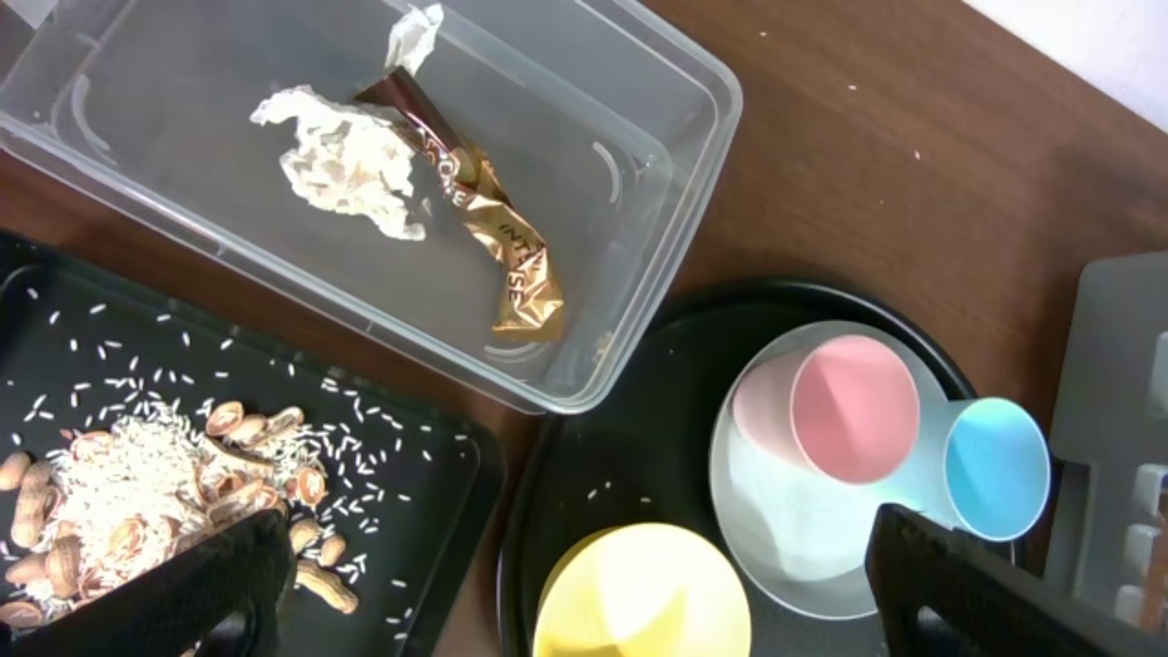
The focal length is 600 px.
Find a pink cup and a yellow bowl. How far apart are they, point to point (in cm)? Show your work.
Pink cup: pixel (825, 402), depth ≈ 32.3 cm
Yellow bowl: pixel (643, 592), depth ≈ 35.0 cm
Gap across the image ≈ 15.1 cm
Depth gap = 35.0 − 32.3 = 2.7 cm
Total distance = √(gap across the image² + depth gap²) = √(15.1² + 2.7²) = 15.3 cm
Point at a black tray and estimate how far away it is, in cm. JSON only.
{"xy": [420, 550], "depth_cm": 32.5}
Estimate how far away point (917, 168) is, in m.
0.449
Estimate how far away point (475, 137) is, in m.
0.356
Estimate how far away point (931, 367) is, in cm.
40.6
